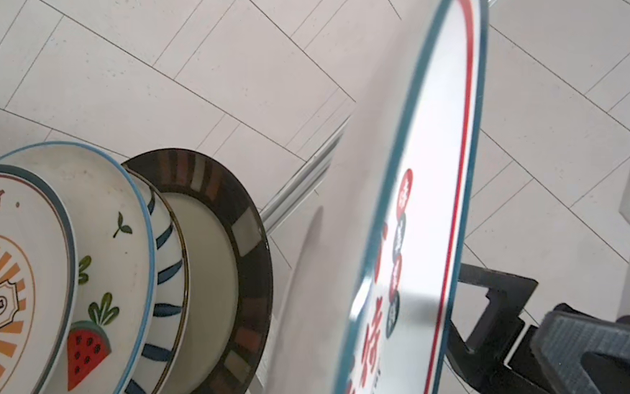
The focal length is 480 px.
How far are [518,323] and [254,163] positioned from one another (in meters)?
0.580

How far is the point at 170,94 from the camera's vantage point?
610 millimetres

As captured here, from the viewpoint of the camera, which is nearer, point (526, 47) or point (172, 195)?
point (172, 195)

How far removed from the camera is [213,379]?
13.06 inches

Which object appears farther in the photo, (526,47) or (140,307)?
(526,47)

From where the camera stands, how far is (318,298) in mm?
67

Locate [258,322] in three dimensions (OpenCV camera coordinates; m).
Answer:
(-0.042, 0.082, 0.332)

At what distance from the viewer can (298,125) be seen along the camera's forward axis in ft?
2.684

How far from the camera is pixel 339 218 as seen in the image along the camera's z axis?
0.233ft

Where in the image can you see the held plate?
[398,254]

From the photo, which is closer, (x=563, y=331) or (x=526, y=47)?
(x=563, y=331)

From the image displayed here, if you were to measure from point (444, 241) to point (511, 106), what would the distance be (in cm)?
65.6

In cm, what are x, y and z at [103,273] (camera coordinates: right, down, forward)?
(-13.3, 4.5, 28.3)

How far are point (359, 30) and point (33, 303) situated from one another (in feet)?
2.012

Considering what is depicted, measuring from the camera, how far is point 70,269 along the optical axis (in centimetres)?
24.8

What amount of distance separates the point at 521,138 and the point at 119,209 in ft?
2.171

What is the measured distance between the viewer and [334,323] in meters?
0.066

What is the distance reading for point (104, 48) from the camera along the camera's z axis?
510 mm
